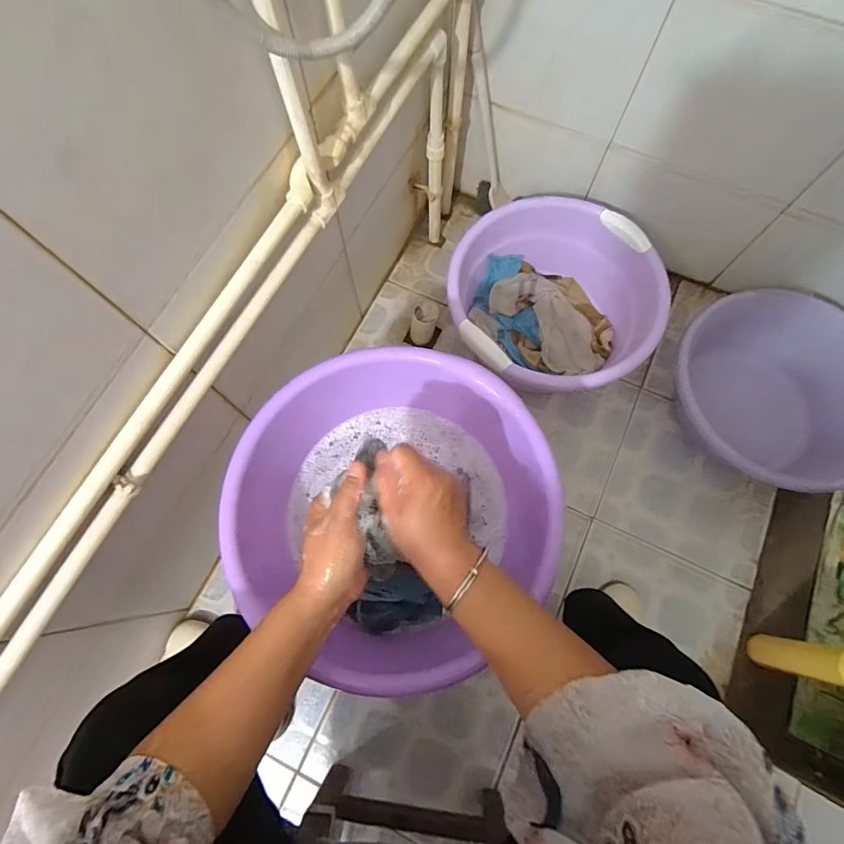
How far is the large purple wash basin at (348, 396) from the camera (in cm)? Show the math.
Edges: (390, 346), (390, 698)
Actual size ≈ 42.3 cm
Size in the image = 698 - 346 = 352 px
Focal length ≈ 460 px
Distance = focal length × actual size / size in the image = 460 × 42.3 / 352 = 55.3 cm
